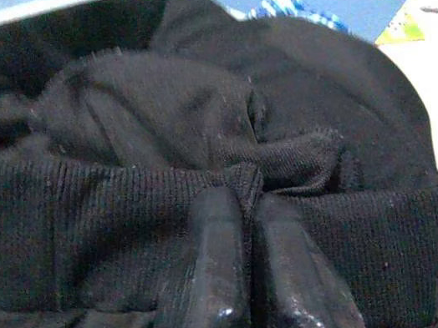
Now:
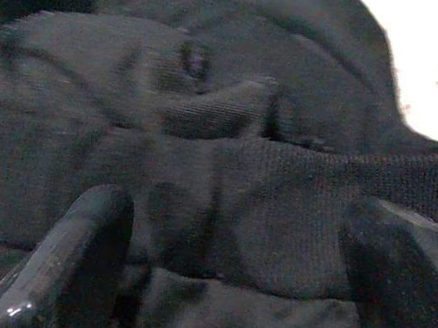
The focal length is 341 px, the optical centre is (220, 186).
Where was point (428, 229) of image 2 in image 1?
on the gripper
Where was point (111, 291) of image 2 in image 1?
on the gripper
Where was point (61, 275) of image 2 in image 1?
on the gripper
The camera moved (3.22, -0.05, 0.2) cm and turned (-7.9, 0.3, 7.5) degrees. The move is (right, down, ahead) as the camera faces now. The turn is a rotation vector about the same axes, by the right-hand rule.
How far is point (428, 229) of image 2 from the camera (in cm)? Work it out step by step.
Match in image 1: it moves with the camera, so can't triangulate
Depth by eye ≈ 7.1 cm
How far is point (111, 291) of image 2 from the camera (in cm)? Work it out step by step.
Match in image 1: it moves with the camera, so can't triangulate
Depth by eye ≈ 7.5 cm
